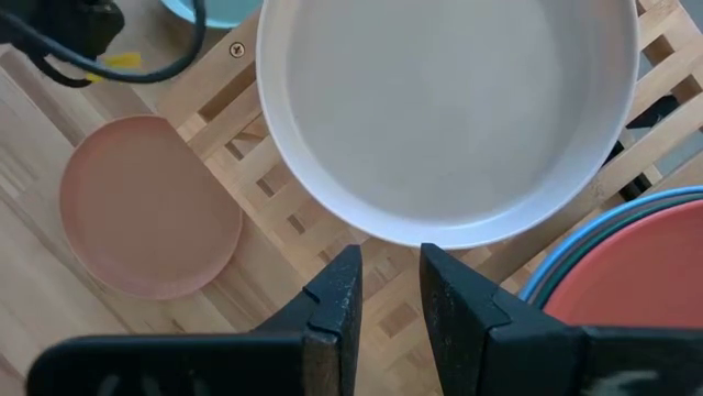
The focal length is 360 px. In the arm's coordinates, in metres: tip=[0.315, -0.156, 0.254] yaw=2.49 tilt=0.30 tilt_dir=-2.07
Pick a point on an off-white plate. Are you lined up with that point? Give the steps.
Off-white plate: at (450, 110)
Spot straight below the gripper: (385, 224)
Error right in the image ≈ 0.037 m
Error up in the image ≈ 0.062 m
Image right, in the arm's axes = (cos(yaw), sin(yaw)) = (cos(2.49), sin(2.49)) = (-0.795, 0.606)
Image up, in the arm's axes = (-sin(yaw), cos(yaw)) = (-0.606, -0.795)
Move = error right · image right + error up · image up = 0.037 · (-0.795, 0.606) + 0.062 · (-0.606, -0.795) = (-0.067, -0.027) m
New position = tip + move = (0.315, -0.156) + (-0.067, -0.027) = (0.248, -0.183) m
Length of the move = √((-0.067)² + (-0.027)²) = 0.072 m
Lined up (within 0.02 m)? 0.072 ≥ 0.02, so no
